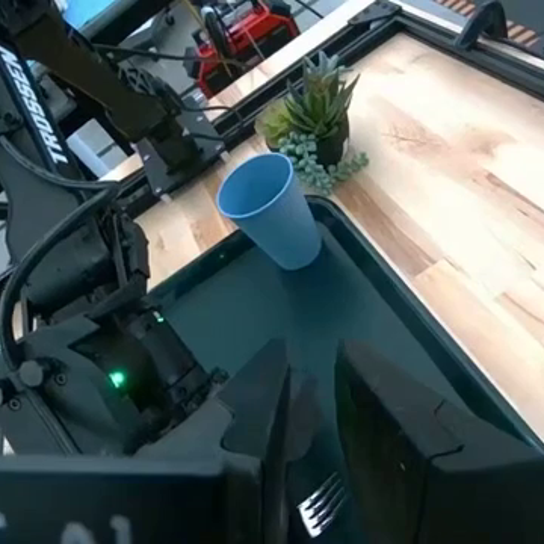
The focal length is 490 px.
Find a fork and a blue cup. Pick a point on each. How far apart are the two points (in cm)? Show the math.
Fork: at (318, 508), depth ≈ 37.1 cm
Blue cup: at (287, 225), depth ≈ 47.5 cm
Gap across the image ≈ 22.4 cm
Depth gap = 47.5 − 37.1 = 10.4 cm
Total distance = √(gap across the image² + depth gap²) = √(22.4² + 10.4²) = 24.7 cm
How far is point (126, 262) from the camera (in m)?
0.284
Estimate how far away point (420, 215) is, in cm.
49.6
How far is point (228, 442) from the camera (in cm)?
6.2
